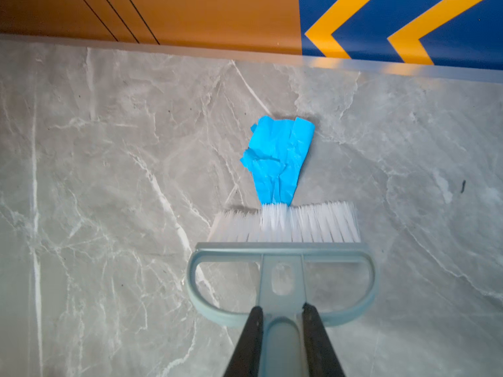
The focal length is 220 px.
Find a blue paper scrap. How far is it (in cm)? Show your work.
Pixel: (274, 157)
Edge pixels: (259, 200), (285, 119)
Apparent size = sqrt((285 - 259)**2 + (200 - 119)**2) = 85 px
Real size ~ 6.9 cm
Depth = focal length * real size / apparent size = 220 * 6.9 / 85 = 17.9 cm
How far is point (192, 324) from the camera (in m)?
0.16
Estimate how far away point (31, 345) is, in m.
0.17
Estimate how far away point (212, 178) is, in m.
0.20
